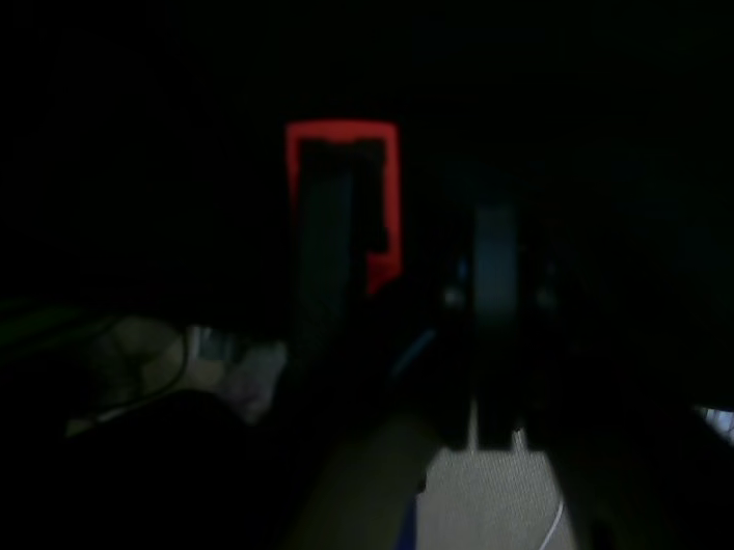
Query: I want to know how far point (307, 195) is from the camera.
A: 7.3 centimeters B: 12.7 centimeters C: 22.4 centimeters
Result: B
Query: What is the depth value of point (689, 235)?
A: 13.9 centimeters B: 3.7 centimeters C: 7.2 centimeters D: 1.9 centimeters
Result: A
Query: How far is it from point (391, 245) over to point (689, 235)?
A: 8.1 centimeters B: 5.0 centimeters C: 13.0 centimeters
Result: A
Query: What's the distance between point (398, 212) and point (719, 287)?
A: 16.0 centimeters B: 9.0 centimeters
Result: B
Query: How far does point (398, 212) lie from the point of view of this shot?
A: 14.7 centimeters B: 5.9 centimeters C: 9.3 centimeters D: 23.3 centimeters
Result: A
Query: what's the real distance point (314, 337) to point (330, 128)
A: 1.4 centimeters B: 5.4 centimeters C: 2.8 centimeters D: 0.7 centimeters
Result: B
